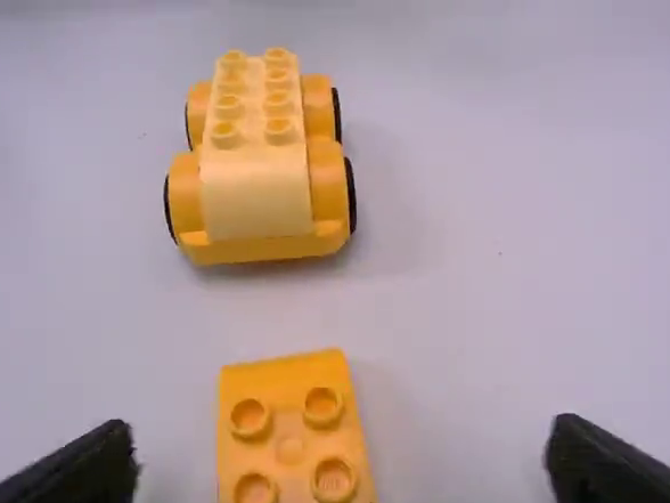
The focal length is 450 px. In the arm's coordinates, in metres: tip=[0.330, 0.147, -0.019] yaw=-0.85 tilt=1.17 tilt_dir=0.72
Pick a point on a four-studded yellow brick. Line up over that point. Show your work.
Four-studded yellow brick: pixel (299, 457)
Where the gripper would land: (343, 443)
Gap right in the picture ≈ -0.009 m
Gap up in the picture ≈ -0.003 m
Picture right, in the arm's axes = (cos(yaw), sin(yaw)) = (cos(-0.85), sin(-0.85)) = (0.660, -0.751)
Picture up, in the arm's axes = (-sin(yaw), cos(yaw)) = (0.751, 0.660)
Move = gap right * picture right + gap up * picture up = -0.009 * (0.660, -0.751) + (-0.003) * (0.751, 0.660) = (-0.008, 0.005) m
Target = tip + move = (0.330, 0.147) + (-0.008, 0.005) = (0.322, 0.152) m
Length of the move = sqrt((-0.008)^2 + 0.005^2) = 0.009 m
Lined up before the move (within 0.02 m)? 0.009 < 0.02, so yes
